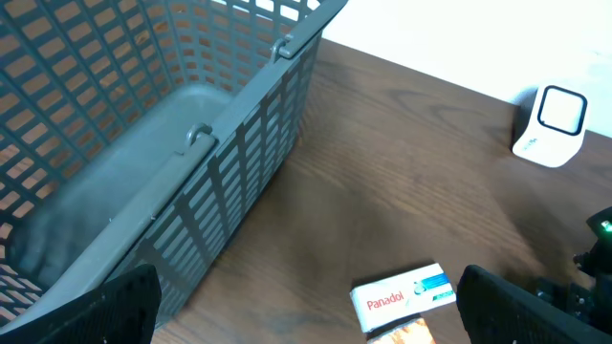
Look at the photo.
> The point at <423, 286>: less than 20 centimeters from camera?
no
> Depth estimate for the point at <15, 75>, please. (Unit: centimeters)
Approximately 31.8 centimeters.
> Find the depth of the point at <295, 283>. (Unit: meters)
It's roughly 0.409 meters from the lens.
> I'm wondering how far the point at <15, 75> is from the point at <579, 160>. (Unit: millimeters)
I get 844 millimeters.
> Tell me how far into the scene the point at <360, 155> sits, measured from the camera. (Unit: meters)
Roughly 0.531 meters.
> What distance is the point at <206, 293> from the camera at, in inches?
Depth: 15.4 inches.
